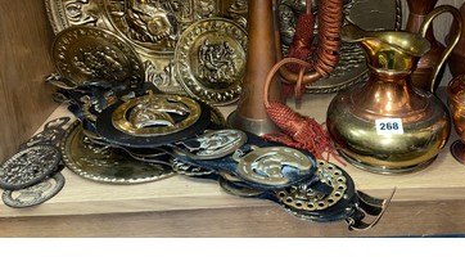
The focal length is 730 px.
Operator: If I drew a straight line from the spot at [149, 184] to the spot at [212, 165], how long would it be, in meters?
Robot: 0.096
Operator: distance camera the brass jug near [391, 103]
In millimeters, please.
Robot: 1088
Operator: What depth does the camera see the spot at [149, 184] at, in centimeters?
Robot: 106.6
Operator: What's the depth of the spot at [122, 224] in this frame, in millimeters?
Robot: 1090
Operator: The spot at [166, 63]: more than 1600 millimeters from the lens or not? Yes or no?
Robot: no
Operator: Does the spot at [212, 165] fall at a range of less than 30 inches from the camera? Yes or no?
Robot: no
